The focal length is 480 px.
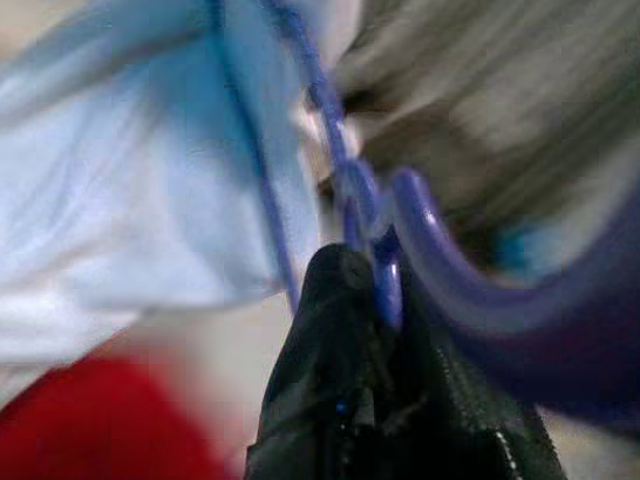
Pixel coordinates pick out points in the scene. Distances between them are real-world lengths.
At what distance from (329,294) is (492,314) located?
0.024 m

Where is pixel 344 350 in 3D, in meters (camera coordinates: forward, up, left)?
(0.065, -0.015, -0.003)

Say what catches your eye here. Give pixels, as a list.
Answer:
- purple hanger (477,293)

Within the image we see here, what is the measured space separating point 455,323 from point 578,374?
0.017 meters

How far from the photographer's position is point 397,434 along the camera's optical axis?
61 millimetres

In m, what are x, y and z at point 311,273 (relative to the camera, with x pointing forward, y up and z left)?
(0.085, -0.006, 0.002)

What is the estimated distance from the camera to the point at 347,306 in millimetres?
71

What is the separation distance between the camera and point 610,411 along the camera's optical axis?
5.7 centimetres

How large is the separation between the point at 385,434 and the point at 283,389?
0.050ft

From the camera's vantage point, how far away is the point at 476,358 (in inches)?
2.56

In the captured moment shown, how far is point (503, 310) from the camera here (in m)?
0.061

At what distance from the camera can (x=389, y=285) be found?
0.079 metres

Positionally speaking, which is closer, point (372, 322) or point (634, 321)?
point (634, 321)

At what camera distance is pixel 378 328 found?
7.1 centimetres

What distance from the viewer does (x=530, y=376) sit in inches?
2.37

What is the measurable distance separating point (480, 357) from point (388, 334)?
0.044ft
